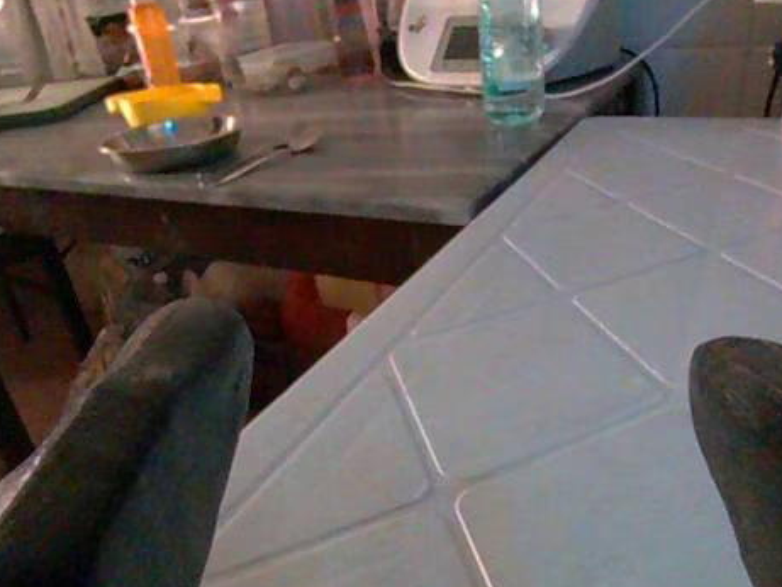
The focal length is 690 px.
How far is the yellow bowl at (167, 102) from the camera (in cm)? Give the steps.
Real span ~ 13.6 cm
Endpoints: (110, 113), (220, 93)
Apparent span = sqrt((220 - 110)**2 + (113 - 93)**2) = 112 px
Distance = focal length * real span / apparent span = 690 * 13.6 / 112 = 83.8 cm
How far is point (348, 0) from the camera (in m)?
1.052
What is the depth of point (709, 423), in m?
0.094
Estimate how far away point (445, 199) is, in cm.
53.6
